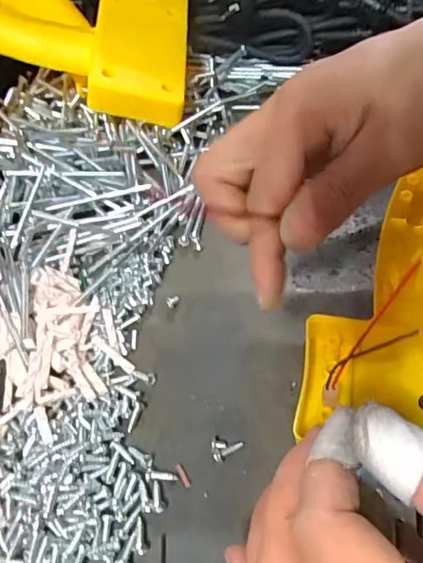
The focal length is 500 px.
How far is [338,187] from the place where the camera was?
0.181 metres

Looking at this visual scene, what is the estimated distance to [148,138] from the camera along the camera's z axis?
34.9 centimetres

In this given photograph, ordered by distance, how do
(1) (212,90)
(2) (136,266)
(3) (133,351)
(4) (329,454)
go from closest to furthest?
(4) (329,454) < (3) (133,351) < (2) (136,266) < (1) (212,90)

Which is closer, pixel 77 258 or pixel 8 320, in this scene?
pixel 8 320

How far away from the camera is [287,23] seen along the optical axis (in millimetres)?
395

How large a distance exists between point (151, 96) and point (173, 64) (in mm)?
33

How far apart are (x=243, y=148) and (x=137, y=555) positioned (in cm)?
16.9

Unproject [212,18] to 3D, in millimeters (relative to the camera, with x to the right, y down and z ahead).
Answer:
(5, -197, 407)

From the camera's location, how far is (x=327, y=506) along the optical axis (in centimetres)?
11.6

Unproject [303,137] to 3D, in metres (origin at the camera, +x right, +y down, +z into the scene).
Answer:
(0.034, -0.050, 0.182)

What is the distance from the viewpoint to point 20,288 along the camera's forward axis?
0.291m

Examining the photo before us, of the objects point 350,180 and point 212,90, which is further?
point 212,90

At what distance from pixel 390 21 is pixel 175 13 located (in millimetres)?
153

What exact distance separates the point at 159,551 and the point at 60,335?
12.2 centimetres

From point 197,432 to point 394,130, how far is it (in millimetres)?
150

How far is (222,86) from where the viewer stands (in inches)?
15.63

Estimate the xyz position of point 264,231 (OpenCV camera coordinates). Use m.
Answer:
(0.021, -0.017, 0.186)

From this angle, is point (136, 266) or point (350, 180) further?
point (136, 266)

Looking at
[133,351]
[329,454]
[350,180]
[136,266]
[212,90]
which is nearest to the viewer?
[329,454]

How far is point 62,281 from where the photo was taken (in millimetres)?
293

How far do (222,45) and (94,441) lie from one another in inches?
12.74

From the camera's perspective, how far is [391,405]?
0.216 metres

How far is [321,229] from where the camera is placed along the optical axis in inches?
7.21
